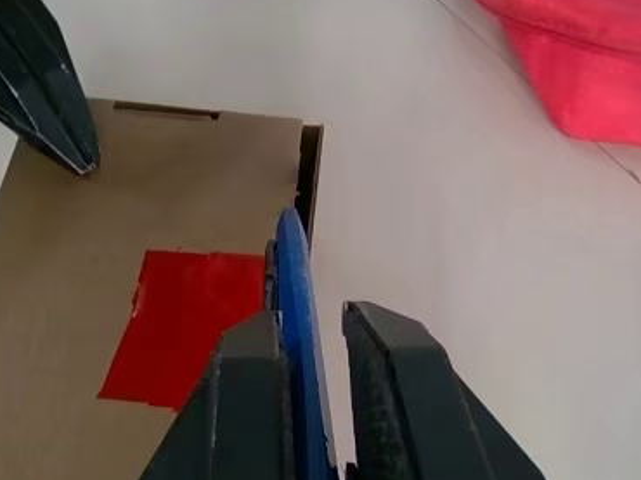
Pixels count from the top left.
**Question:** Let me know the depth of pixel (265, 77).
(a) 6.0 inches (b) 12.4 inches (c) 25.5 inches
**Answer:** (b) 12.4 inches

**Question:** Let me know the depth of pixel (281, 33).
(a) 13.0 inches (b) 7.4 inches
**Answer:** (a) 13.0 inches

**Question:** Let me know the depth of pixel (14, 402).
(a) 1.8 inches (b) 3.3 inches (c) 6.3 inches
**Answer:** (c) 6.3 inches

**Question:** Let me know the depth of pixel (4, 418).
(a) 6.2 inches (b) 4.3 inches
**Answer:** (a) 6.2 inches

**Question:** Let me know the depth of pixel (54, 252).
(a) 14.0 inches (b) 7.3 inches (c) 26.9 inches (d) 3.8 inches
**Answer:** (b) 7.3 inches

